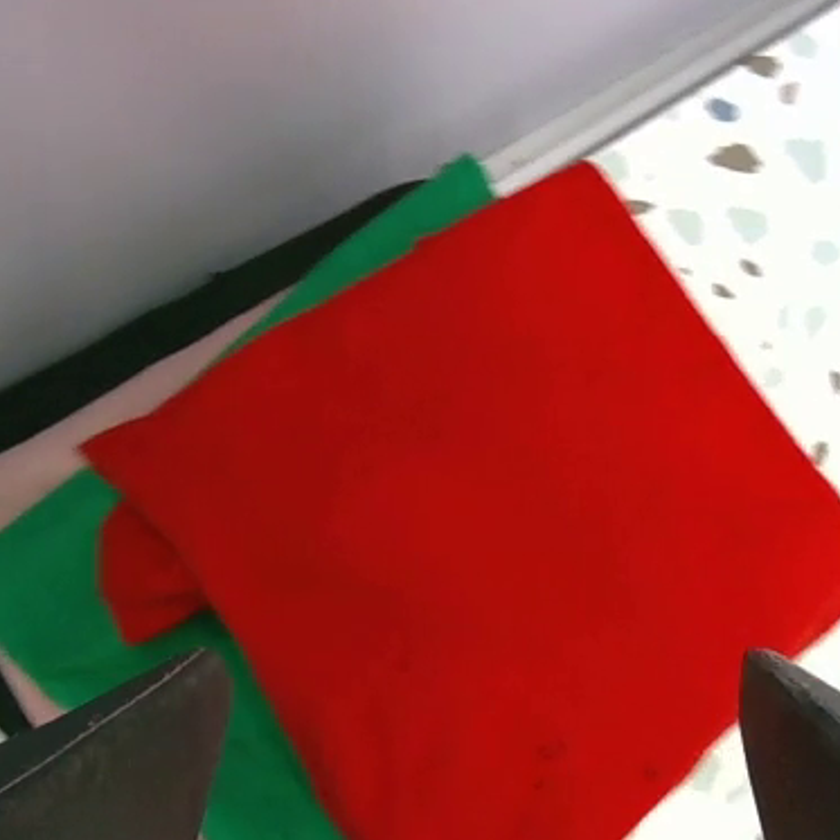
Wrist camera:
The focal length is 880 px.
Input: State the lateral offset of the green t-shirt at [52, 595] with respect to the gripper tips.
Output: left by 5.4in
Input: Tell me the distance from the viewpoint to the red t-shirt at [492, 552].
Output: approximately 11.4in
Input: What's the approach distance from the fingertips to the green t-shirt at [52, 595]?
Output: approximately 3.2in
